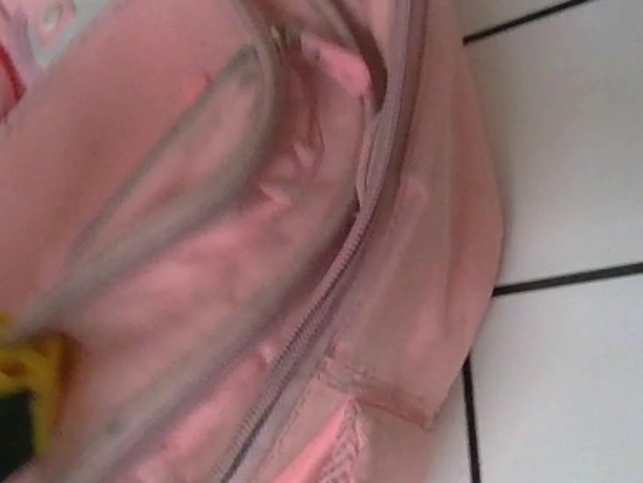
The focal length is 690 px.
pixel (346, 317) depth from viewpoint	18.4cm
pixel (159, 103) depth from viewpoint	26.9cm
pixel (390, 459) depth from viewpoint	18.7cm
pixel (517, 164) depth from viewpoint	24.4cm
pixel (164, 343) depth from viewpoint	22.2cm
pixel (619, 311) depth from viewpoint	21.3cm
